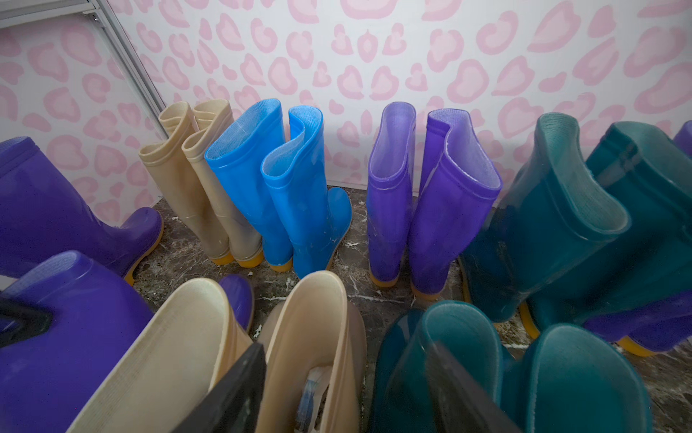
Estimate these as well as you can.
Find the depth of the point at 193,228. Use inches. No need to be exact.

Approximately 17 inches.

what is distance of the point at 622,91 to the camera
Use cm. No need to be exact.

Looks like 41 centimetres.

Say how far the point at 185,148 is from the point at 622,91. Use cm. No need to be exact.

approx 69 centimetres

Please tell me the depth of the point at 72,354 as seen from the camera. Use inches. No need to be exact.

Maybe 8 inches.

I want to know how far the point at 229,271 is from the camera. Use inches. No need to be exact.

Around 20 inches.

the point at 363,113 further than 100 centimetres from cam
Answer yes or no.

No

